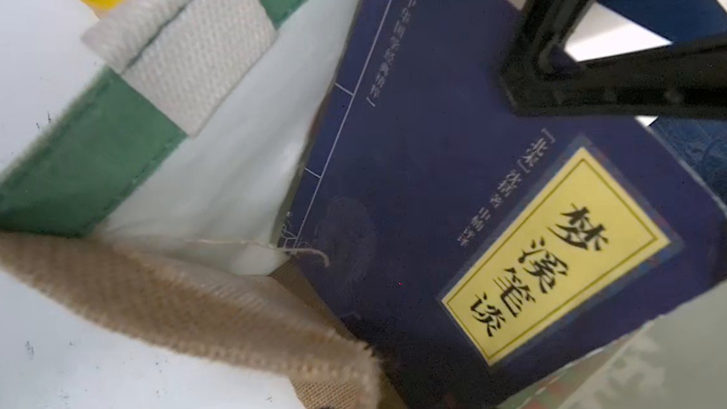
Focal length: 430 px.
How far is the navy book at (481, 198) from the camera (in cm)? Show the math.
Actual span: about 13.0 cm
Edges: (351, 31), (596, 347)
Span in pixels = sqrt((596 - 351)^2 + (347 - 31)^2) = 400 px
Distance from the camera = focal length * actual span / span in pixels = 430 * 13.0 / 400 = 14.0 cm
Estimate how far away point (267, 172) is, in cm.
18.7
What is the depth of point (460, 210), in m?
0.155
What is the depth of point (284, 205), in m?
0.223
